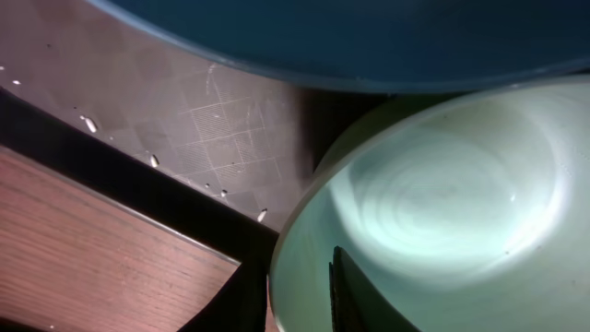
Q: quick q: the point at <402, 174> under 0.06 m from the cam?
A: no
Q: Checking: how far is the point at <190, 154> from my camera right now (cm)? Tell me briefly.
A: From the lens, the point at <190, 154> is about 11.8 cm away.
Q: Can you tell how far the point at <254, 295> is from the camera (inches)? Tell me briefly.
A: The point at <254, 295> is at a depth of 2.8 in.
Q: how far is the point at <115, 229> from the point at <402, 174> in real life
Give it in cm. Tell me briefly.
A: A string stretched from the point at <402, 174> to the point at <115, 229> would measure 13.0 cm.
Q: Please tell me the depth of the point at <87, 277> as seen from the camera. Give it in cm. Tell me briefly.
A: The point at <87, 277> has a depth from the camera of 15.7 cm.
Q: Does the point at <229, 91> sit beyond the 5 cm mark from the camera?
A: yes
